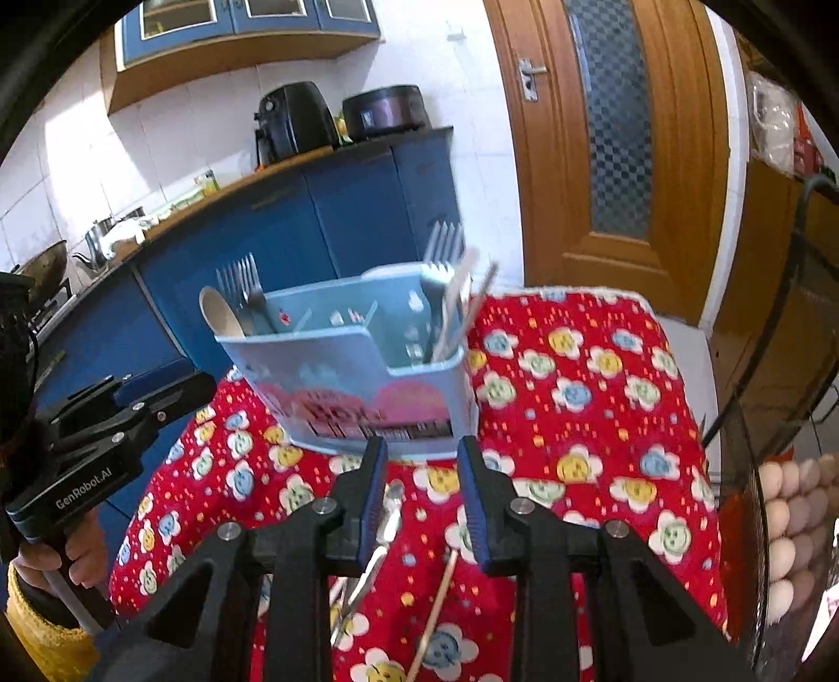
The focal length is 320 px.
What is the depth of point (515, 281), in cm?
148.9
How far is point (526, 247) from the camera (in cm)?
129.9
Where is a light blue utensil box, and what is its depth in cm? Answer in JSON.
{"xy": [342, 375], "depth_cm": 20.7}
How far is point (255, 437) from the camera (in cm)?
31.0
